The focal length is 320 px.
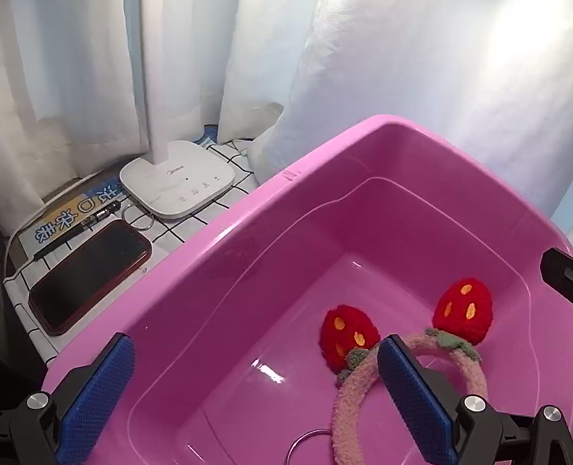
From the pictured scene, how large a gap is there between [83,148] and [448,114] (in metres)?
0.466

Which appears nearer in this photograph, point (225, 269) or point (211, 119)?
point (225, 269)

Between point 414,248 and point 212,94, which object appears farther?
point 212,94

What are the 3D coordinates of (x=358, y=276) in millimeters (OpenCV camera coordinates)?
(87, 52, 369)

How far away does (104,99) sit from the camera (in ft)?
1.048

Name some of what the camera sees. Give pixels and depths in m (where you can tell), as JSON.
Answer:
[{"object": "pink fuzzy headband", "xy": [352, 429], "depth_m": 0.234}, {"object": "small ring", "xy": [137, 217]}, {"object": "yellow-blue booklet", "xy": [67, 219], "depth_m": 0.351}, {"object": "dark phone", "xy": [91, 283], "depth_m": 0.299}, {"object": "pink plastic tub", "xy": [206, 265], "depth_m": 0.143}]

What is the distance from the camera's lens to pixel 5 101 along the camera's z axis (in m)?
0.244

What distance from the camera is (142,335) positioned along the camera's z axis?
11.9 centimetres

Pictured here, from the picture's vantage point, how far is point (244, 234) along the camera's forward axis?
160mm

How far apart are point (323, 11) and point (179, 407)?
13.62 inches

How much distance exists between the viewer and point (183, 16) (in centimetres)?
31.9

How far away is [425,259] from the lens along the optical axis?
32.8 cm

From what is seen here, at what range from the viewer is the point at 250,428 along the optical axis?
0.240 metres

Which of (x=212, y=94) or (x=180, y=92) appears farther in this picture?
(x=212, y=94)

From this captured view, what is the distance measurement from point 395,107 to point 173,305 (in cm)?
31.4

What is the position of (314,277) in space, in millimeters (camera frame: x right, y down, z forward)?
(29, 47, 332)

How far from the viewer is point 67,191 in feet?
1.243

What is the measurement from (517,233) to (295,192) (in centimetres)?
23.2
